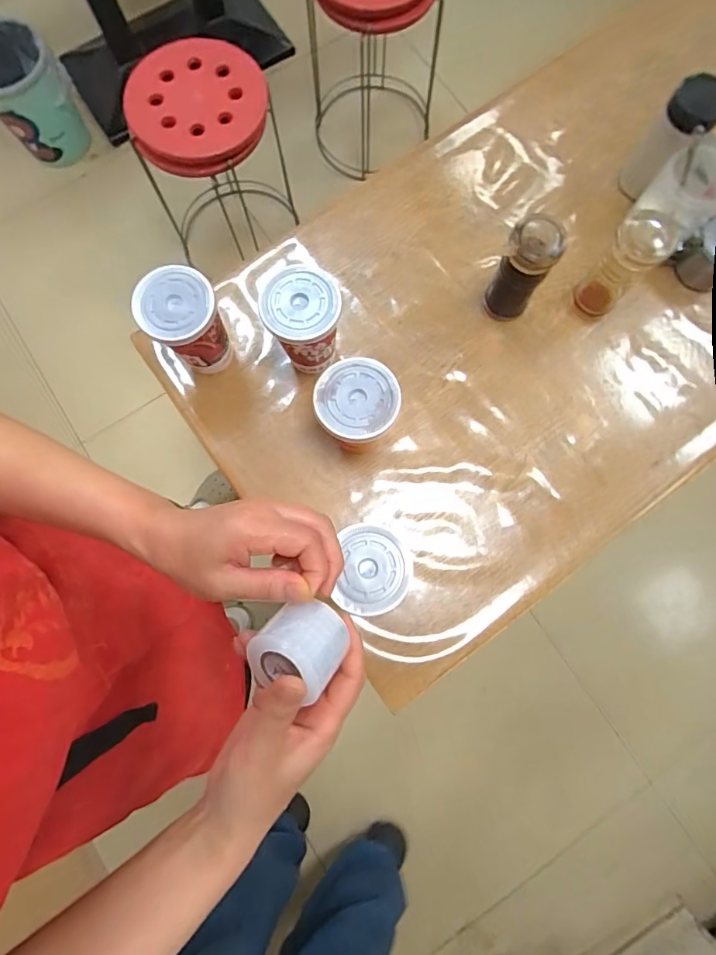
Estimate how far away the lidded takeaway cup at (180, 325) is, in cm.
55.6
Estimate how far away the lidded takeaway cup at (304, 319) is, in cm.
55.9
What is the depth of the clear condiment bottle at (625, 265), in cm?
56.3
